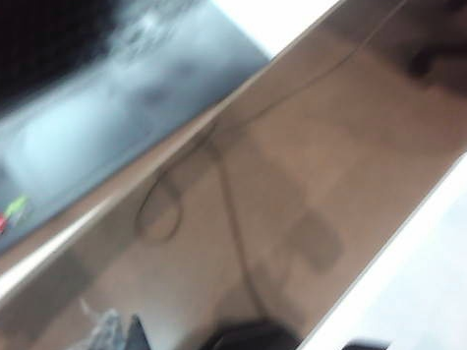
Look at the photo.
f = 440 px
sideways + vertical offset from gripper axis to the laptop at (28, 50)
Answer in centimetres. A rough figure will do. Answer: The gripper should go 13cm to the left and 5cm down.
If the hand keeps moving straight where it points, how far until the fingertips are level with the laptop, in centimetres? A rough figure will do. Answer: 36cm forward.
